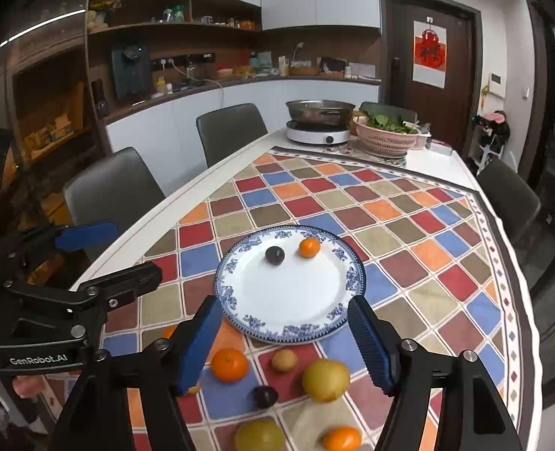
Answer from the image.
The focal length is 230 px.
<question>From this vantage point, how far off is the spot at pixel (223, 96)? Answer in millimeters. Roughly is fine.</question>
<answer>1262</answer>
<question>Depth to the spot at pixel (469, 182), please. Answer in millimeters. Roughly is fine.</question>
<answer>580</answer>
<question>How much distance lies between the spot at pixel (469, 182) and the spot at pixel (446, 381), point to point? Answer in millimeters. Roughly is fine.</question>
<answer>824</answer>
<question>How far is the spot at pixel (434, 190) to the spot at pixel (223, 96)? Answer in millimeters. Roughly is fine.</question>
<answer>1287</answer>
